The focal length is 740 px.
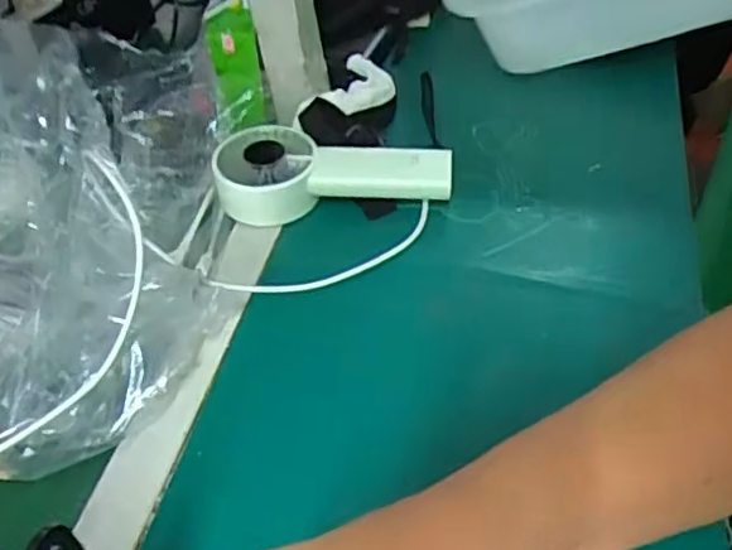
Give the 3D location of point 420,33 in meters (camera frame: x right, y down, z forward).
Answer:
(0.054, -0.237, 0.727)

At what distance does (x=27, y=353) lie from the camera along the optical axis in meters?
0.465

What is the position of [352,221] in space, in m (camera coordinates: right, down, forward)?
(-0.010, -0.041, 0.564)

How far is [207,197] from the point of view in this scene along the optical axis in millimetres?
567

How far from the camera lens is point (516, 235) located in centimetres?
54.0

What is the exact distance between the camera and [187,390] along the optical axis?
0.470 m

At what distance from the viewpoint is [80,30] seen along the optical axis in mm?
708

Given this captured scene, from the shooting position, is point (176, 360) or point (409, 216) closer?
point (176, 360)

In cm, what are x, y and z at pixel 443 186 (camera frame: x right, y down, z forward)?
(5.8, -6.6, 55.2)

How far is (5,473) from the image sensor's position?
414mm

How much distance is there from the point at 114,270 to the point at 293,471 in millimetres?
168

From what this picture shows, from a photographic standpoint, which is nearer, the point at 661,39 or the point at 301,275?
the point at 301,275

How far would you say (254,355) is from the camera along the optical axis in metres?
0.494

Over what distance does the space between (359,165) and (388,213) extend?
43 millimetres

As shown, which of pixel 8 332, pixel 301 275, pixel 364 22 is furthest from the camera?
pixel 364 22

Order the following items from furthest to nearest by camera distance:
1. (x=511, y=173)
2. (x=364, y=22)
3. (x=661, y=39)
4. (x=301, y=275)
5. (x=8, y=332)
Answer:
(x=364, y=22) > (x=661, y=39) > (x=511, y=173) > (x=301, y=275) > (x=8, y=332)

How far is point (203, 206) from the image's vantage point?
56.6 cm

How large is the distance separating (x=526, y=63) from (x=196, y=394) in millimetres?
424

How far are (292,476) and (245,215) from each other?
20.8 centimetres

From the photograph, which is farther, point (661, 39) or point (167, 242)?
point (661, 39)

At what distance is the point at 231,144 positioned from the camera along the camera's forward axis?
1.864 ft

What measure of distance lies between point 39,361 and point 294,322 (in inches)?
6.41

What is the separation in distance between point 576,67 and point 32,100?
0.484 meters
